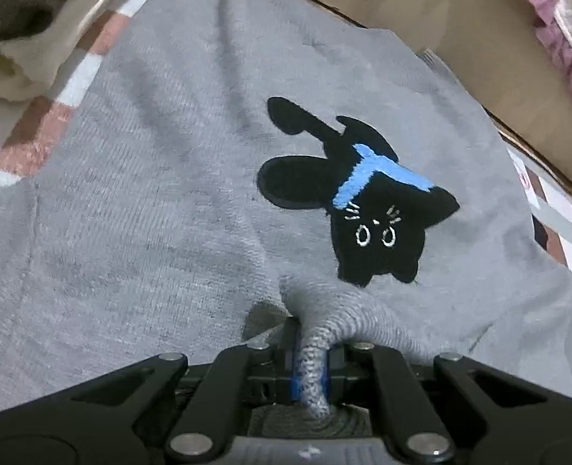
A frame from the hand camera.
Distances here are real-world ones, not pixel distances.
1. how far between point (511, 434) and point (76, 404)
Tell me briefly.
It's about 83mm.
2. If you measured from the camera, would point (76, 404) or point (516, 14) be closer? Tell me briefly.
Point (76, 404), it seems.
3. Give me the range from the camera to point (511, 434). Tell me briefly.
About 57mm.
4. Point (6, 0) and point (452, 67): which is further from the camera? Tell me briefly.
Point (452, 67).
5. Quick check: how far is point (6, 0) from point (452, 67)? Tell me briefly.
Just about 597mm.
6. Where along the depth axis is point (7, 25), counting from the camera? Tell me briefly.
Maybe 177mm.
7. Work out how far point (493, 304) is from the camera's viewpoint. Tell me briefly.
About 342mm from the camera.
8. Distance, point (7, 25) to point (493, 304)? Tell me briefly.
~447mm
